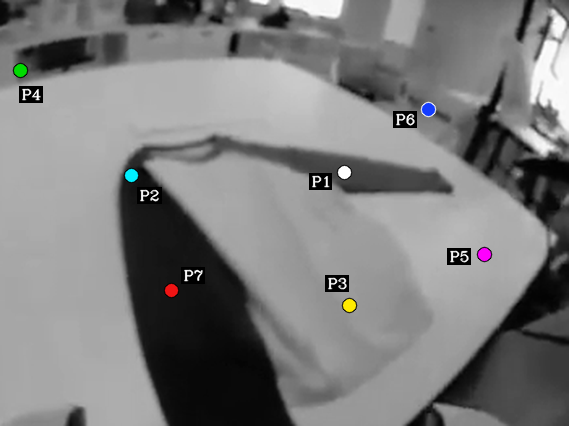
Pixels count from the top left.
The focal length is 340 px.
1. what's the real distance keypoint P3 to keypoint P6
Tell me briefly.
It comes to 5.211 m.
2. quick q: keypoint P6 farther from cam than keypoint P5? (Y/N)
Y.
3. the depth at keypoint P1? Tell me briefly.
The depth is 0.578 m.
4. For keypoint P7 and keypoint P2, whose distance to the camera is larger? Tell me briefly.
Keypoint P2.
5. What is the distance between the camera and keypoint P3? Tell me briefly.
Somewhere near 0.333 m.
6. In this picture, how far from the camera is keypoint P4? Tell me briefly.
I'd say 1.679 m.
